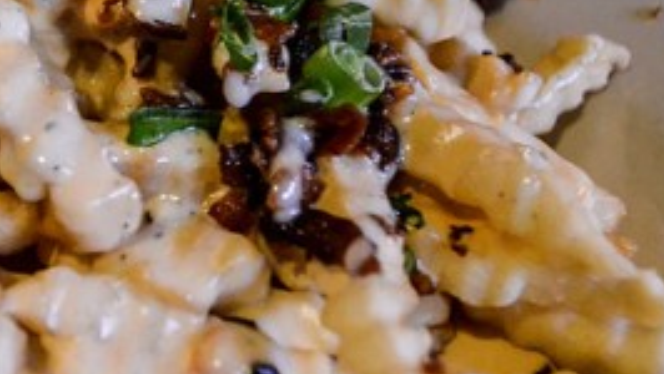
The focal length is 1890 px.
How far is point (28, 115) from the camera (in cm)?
35.0
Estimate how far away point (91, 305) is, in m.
0.332
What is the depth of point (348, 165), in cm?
37.3
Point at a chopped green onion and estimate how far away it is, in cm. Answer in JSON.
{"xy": [168, 123], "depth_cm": 37.6}
